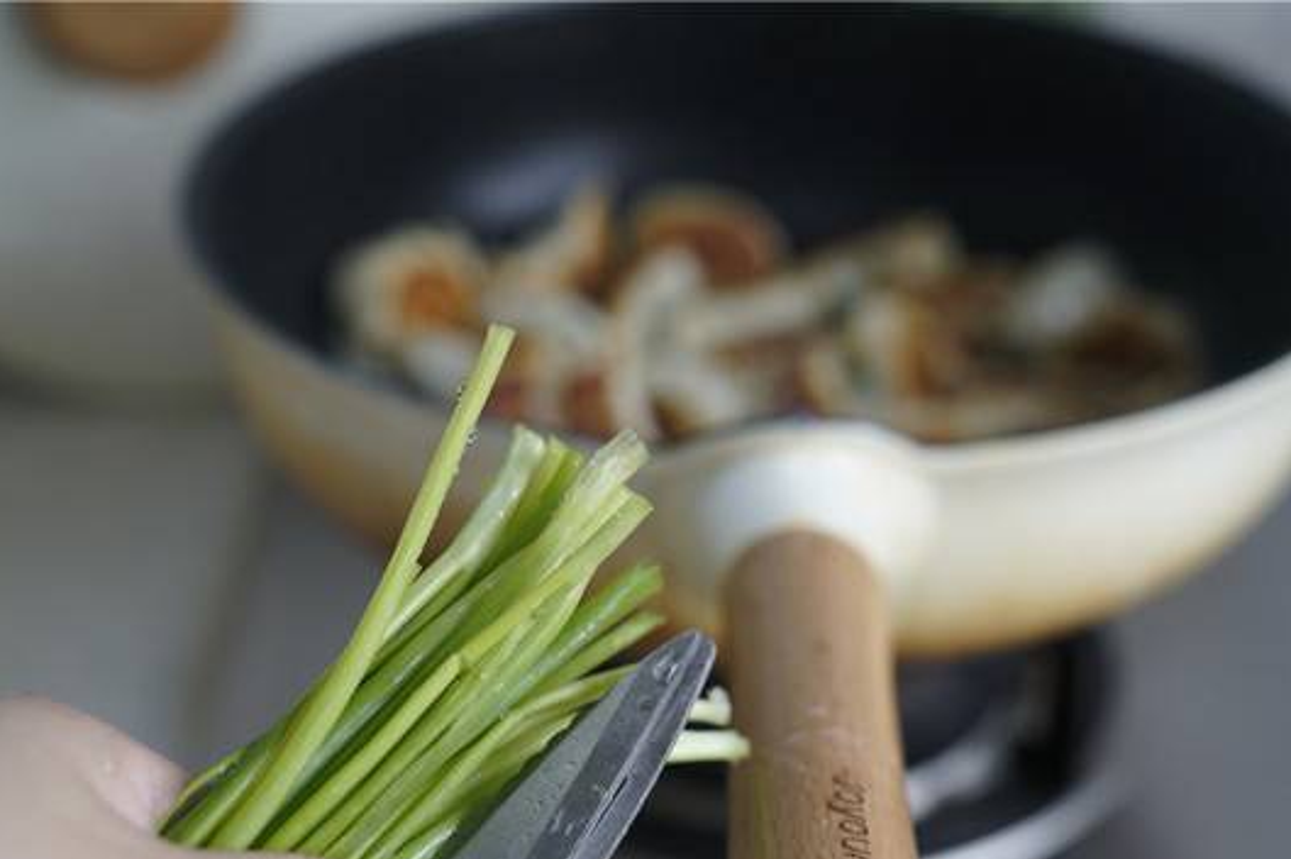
pixel column 76, row 340 depth value	90.9 cm
point-to-point distance the white pan exterior at column 877, row 491–the stove burner at column 957, row 774	12.9 cm
farther from lens, the white pan exterior or the stove burner	the stove burner
pixel column 125, row 194 camera range	89.8 cm
range to pixel column 1221, row 245	86.6 cm
